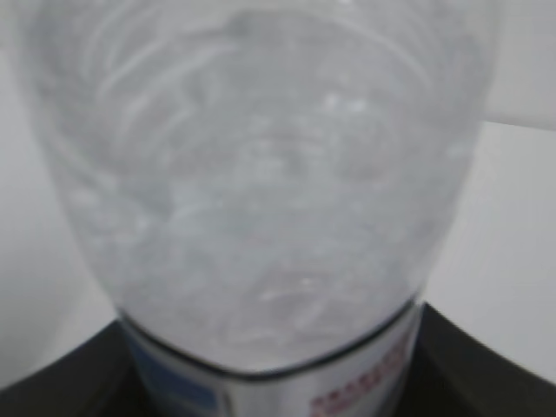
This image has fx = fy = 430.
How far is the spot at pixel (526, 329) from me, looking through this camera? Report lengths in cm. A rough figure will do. 30 centimeters
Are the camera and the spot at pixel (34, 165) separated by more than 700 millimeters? no
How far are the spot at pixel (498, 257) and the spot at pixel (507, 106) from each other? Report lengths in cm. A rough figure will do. 21 centimeters
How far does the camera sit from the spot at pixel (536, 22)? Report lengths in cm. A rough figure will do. 41 centimeters
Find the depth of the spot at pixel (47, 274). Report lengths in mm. 310 millimeters
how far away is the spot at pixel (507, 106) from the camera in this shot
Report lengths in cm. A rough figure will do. 48 centimeters
